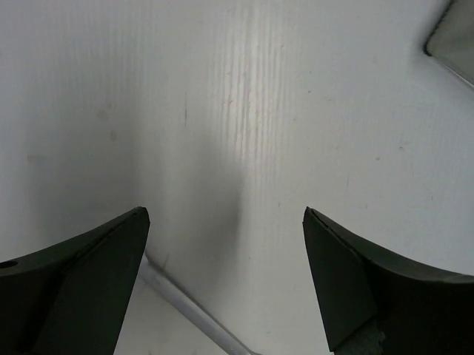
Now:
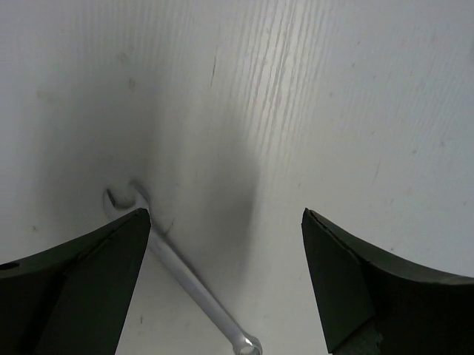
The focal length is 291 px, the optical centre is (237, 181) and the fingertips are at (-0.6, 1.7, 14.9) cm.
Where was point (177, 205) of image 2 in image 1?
[169, 239]
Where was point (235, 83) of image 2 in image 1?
[207, 122]
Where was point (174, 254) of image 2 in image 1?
[172, 286]
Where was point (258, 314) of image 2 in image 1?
[260, 331]
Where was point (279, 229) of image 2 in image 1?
[268, 248]
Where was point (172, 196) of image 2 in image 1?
[164, 231]
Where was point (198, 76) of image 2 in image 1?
[172, 121]
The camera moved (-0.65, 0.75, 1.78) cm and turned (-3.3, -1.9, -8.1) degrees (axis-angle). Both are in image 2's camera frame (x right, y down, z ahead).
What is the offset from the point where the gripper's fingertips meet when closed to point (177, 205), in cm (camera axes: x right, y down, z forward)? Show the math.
Same point in image 1: (169, 239)
Lens distortion: small
With the camera's turn undone = (169, 239) rotated by (3.3, 1.9, 8.1) degrees = (173, 212)
Parallax in y = 212 − 205 = 7 px, too small to triangulate
Depth ≈ 20.7 cm
Right of the camera = (x − centre x) × depth / focal length = (177 − 237) × 20.7 / 291 = -4.3 cm
Down from the camera = (y − centre y) × depth / focal length = (205 − 181) × 20.7 / 291 = 1.7 cm
Offset = (right, down, depth) − fingertips = (-4.3, 1.7, 20.7) − (-0.6, 1.7, 14.9) = (-3.7, 0.0, 5.8) cm
Between the fingers? no
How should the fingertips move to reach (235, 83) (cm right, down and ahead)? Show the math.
Same point in image 1: (207, 122)
Lens distortion: small
With the camera's turn undone = (207, 122) rotated by (3.3, 1.9, 8.1) degrees = (226, 102)
Parallax in y = 102 − 83 = 19 px
Pixels from centre = 102 − 181 = -79 px
Depth = (focal length × move down − pixels from centre × move ahead) / parallax = (291 × 0.75 − (-79) × 1.78) / 19 = (218.25 − (-140.62)) / 19 = 358.87 / 19 = 18.9 cm
Right of the camera = (x − centre x) × depth / focal length = (235 − 237) × 18.9 / 291 = -0.1 cm
Down from the camera = (y − centre y) × depth / focal length = (83 − 181) × 18.9 / 291 = -6.4 cm
Offset = (right, down, depth) − fingertips = (-0.1, -6.4, 18.9) − (-0.6, 1.7, 14.9) = (0.5, -8.1, 4.0) cm
Between the fingers? no
